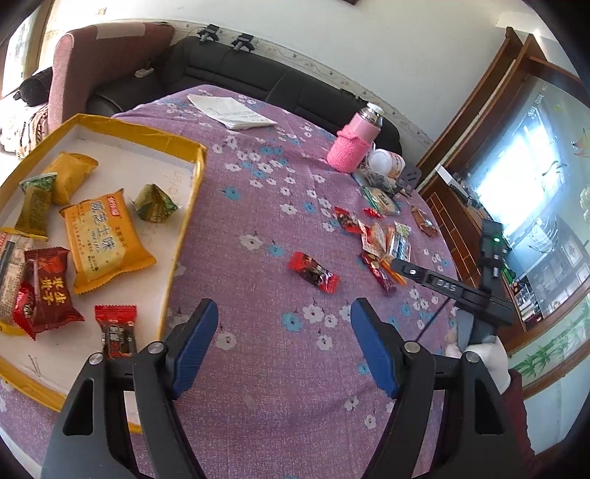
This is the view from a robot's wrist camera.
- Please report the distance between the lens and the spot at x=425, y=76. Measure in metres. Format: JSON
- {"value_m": 1.162}
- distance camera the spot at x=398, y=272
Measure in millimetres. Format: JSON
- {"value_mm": 264}
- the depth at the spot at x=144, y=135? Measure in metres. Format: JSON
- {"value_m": 0.245}
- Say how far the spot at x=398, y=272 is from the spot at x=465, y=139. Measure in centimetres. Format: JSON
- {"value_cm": 157.0}
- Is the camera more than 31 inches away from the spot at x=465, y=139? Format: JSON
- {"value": true}
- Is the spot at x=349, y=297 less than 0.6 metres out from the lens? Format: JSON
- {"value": true}
